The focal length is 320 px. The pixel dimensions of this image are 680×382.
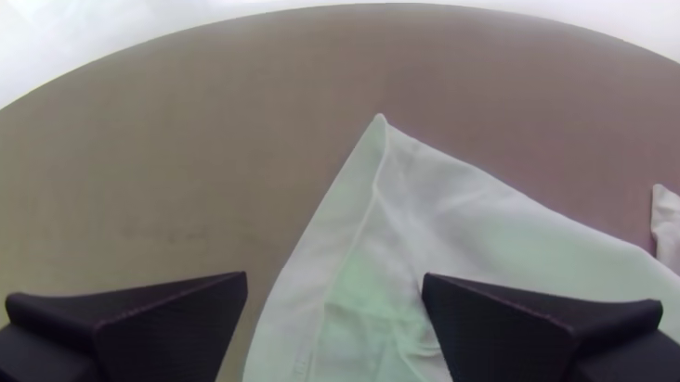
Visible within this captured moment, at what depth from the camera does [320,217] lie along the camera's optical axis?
0.160 metres

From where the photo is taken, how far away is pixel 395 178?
6.25 inches

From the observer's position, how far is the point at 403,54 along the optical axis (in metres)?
0.184

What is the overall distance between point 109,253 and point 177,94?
106 mm

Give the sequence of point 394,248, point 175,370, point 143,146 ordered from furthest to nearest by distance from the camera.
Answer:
point 143,146 > point 394,248 > point 175,370

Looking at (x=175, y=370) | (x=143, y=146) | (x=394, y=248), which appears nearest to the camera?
(x=175, y=370)

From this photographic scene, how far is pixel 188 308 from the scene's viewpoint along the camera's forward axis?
0.229 ft

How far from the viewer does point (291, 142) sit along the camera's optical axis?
0.169 meters

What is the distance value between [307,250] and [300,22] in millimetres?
144

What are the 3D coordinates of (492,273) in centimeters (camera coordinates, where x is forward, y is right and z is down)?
(14.4, 7.7, 4.1)

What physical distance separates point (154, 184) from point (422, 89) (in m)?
0.165

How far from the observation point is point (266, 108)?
0.568 feet

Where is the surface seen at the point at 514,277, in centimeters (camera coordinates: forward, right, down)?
(14.4, 9.0, 4.4)

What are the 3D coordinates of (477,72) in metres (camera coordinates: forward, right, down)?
(0.184, 0.088, -0.077)

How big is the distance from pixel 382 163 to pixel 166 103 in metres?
0.135

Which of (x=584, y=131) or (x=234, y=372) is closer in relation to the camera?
(x=234, y=372)

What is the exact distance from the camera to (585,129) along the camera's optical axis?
180mm

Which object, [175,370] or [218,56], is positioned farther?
[218,56]

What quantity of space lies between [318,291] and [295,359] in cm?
3.5

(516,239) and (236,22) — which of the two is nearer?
(516,239)

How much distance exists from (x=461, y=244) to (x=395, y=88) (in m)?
0.095

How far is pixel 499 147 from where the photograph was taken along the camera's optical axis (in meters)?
0.173

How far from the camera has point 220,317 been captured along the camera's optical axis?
0.087 metres
